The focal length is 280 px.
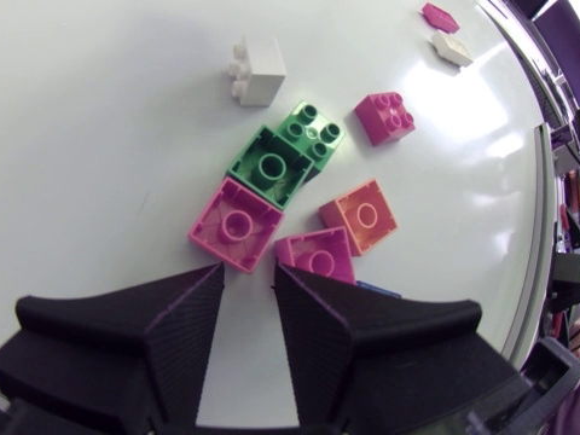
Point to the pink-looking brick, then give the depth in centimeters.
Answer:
(314, 253), 12.7 centimeters

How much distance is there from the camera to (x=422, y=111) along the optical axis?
0.212 m

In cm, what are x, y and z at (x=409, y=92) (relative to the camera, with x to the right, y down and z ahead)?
(11.1, -10.7, 21.2)

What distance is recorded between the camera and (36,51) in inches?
4.14

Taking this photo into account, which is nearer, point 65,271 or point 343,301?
point 343,301

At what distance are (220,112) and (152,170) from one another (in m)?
0.051

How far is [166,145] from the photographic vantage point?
0.131 meters

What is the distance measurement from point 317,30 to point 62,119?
0.203m

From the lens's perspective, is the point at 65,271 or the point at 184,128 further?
the point at 184,128

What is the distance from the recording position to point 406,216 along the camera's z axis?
0.586ft

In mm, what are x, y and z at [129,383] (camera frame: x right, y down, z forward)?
(-25, 29, 34)

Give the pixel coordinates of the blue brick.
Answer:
(378, 290)

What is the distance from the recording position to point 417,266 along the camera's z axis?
0.573 feet

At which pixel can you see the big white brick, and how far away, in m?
(451,45), 0.243 m

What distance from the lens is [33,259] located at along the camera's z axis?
3.70 inches

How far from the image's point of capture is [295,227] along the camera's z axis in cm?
14.8

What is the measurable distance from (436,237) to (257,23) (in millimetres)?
211

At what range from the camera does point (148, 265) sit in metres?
0.118

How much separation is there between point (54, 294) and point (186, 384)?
9.3cm

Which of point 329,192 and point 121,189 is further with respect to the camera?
point 329,192
